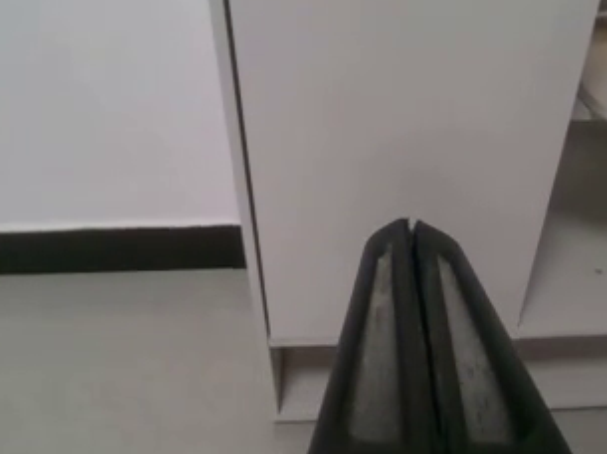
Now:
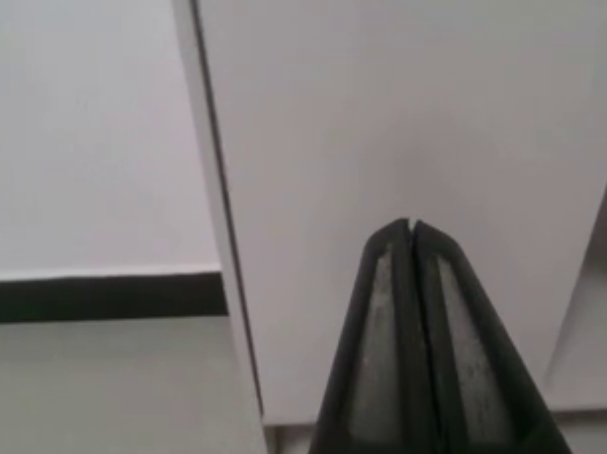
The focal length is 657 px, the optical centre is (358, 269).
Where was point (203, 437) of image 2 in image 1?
[214, 372]
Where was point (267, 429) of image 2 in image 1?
[274, 354]
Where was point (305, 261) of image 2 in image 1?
[310, 183]
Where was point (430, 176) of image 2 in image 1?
[418, 105]
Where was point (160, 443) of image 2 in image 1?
[174, 376]
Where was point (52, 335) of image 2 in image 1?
[73, 284]
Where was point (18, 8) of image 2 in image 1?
out of view
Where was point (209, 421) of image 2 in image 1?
[219, 358]
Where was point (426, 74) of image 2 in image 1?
[413, 12]
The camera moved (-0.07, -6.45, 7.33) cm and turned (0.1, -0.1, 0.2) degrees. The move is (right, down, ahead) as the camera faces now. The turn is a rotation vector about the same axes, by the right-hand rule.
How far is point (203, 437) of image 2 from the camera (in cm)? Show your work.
Same point in image 1: (214, 372)
Lens distortion: small
With the camera's turn undone = (214, 372) rotated by (-0.1, 0.1, -0.2) degrees = (216, 374)
Parallax in y = 374 − 437 = -63 px
Pixels from centre = 374 − 269 = 105 px
Depth = (focal length × move down − pixels from centre × move ahead) / parallax = (657 × (-6.45) − 105 × 7.33) / (-63) = (-4237.65 − 769.65) / (-63) = -5007.3 / (-63) = 79.5 cm
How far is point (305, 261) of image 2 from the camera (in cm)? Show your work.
Same point in image 1: (310, 183)
Lens distortion: small
With the camera's turn undone = (310, 183) rotated by (-0.1, 0.1, -0.2) degrees = (311, 184)
Parallax in y = 184 − 261 = -77 px
Pixels from centre = 184 − 269 = -85 px
Depth = (focal length × move down − pixels from centre × move ahead) / parallax = (657 × (-6.45) − (-85) × 7.33) / (-77) = (-4237.65 − (-623.05)) / (-77) = -3614.6 / (-77) = 46.9 cm
